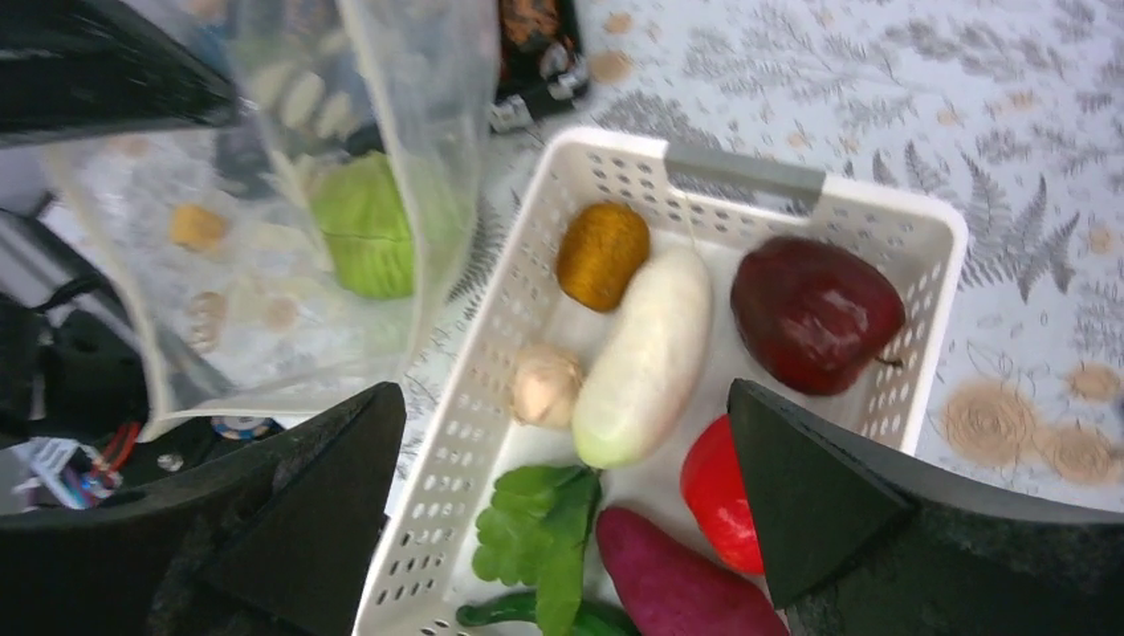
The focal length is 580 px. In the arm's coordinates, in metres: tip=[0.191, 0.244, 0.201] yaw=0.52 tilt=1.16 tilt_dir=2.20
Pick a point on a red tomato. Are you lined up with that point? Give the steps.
Red tomato: pixel (712, 489)
Spot straight below the gripper: (641, 440)
Error right in the picture ≈ 0.034 m
Error up in the picture ≈ -0.025 m
Picture right, in the arm's axes = (cos(yaw), sin(yaw)) = (cos(0.52), sin(0.52)) = (0.868, 0.497)
Picture up, in the arm's axes = (-sin(yaw), cos(yaw)) = (-0.497, 0.868)
Move = error right × picture right + error up × picture up = 0.034 × (0.868, 0.497) + (-0.025) × (-0.497, 0.868) = (0.042, -0.005) m
Target = tip + move = (0.191, 0.244) + (0.042, -0.005) = (0.233, 0.239) m
Distance to move = √(0.042² + (-0.005)²) = 0.042 m
Lined up (within 0.02 m)? 0.042 ≥ 0.02, so no
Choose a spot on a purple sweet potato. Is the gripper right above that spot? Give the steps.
Purple sweet potato: pixel (684, 596)
Spot straight below the gripper: (641, 440)
Error right in the picture ≈ 0.018 m
Error up in the picture ≈ -0.075 m
Picture right, in the arm's axes = (cos(yaw), sin(yaw)) = (cos(0.52), sin(0.52)) = (0.868, 0.497)
Picture up, in the arm's axes = (-sin(yaw), cos(yaw)) = (-0.497, 0.868)
Move = error right × picture right + error up × picture up = 0.018 × (0.868, 0.497) + (-0.075) × (-0.497, 0.868) = (0.053, -0.056) m
Target = tip + move = (0.191, 0.244) + (0.053, -0.056) = (0.244, 0.188) m
Distance to move = √(0.053² + (-0.056)²) = 0.077 m
Lined up (within 0.02 m)? 0.077 ≥ 0.02, so no
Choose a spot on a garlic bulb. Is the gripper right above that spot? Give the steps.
Garlic bulb: pixel (548, 370)
Spot straight below the gripper: (641, 440)
Error right in the picture ≈ -0.052 m
Error up in the picture ≈ 0.040 m
Picture right, in the arm's axes = (cos(yaw), sin(yaw)) = (cos(0.52), sin(0.52)) = (0.868, 0.497)
Picture up, in the arm's axes = (-sin(yaw), cos(yaw)) = (-0.497, 0.868)
Move = error right × picture right + error up × picture up = -0.052 × (0.868, 0.497) + 0.040 × (-0.497, 0.868) = (-0.065, 0.009) m
Target = tip + move = (0.191, 0.244) + (-0.065, 0.009) = (0.126, 0.253) m
Distance to move = √((-0.065)² + 0.009²) = 0.066 m
Lined up (within 0.02 m)? 0.066 ≥ 0.02, so no
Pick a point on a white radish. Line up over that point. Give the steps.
White radish: pixel (646, 371)
Spot straight below the gripper: (641, 440)
Error right in the picture ≈ 0.005 m
Error up in the picture ≈ 0.033 m
Picture right, in the arm's axes = (cos(yaw), sin(yaw)) = (cos(0.52), sin(0.52)) = (0.868, 0.497)
Picture up, in the arm's axes = (-sin(yaw), cos(yaw)) = (-0.497, 0.868)
Move = error right × picture right + error up × picture up = 0.005 × (0.868, 0.497) + 0.033 × (-0.497, 0.868) = (-0.012, 0.031) m
Target = tip + move = (0.191, 0.244) + (-0.012, 0.031) = (0.179, 0.275) m
Distance to move = √((-0.012)² + 0.031²) = 0.033 m
Lined up before the move (within 0.02 m)? 0.033 ≥ 0.02, so no
